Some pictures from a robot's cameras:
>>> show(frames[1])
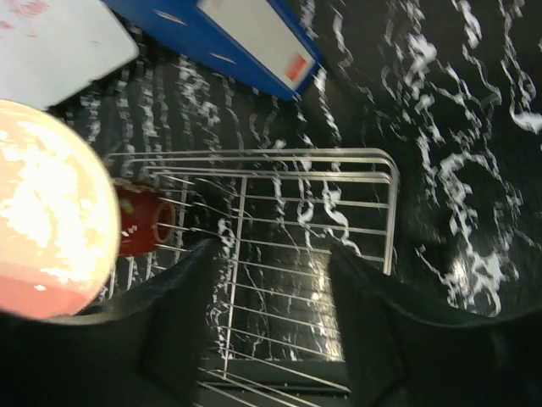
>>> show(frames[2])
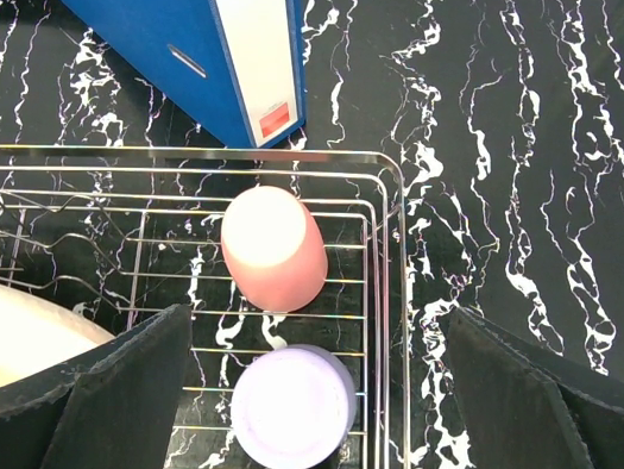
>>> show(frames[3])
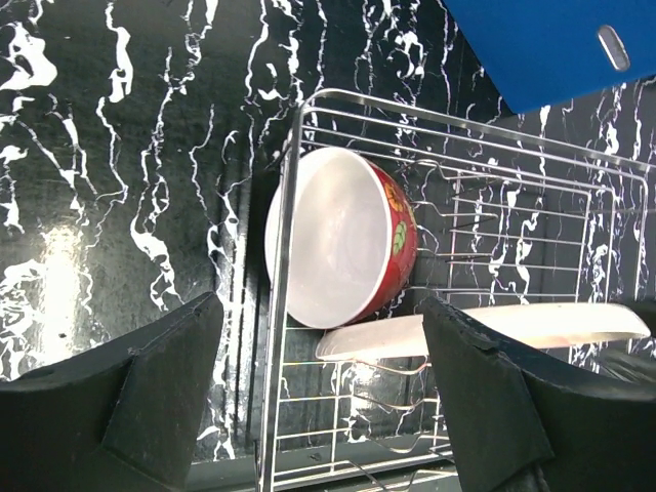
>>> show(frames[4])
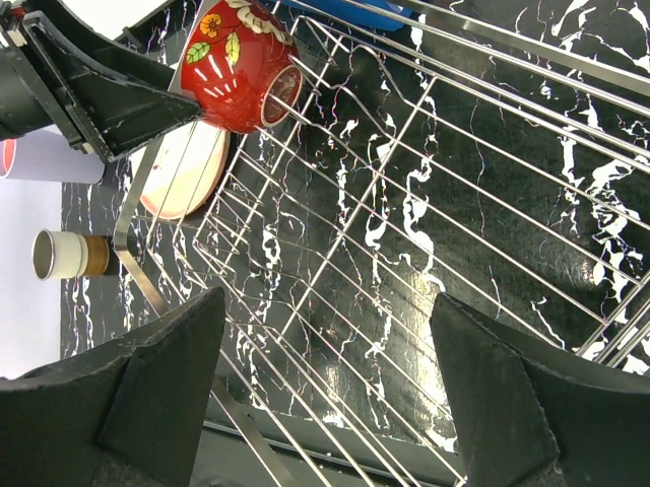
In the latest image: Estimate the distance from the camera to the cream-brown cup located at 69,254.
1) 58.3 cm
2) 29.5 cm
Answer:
1
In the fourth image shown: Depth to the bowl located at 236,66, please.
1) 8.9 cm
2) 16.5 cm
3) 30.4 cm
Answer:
3
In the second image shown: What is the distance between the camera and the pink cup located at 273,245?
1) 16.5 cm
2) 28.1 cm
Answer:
2
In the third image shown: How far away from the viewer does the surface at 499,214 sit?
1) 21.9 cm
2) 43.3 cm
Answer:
2
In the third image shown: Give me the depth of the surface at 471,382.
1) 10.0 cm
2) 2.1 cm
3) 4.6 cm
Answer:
1
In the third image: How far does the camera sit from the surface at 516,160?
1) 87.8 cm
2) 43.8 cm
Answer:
2
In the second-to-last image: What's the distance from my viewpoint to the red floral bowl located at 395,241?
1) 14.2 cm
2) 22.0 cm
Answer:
2
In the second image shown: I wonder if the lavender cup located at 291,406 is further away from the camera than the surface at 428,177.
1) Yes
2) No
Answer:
2
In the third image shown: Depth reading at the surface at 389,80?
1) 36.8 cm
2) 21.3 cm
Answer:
1
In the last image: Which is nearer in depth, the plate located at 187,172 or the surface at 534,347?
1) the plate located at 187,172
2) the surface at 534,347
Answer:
2
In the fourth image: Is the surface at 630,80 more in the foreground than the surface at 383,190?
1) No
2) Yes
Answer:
2
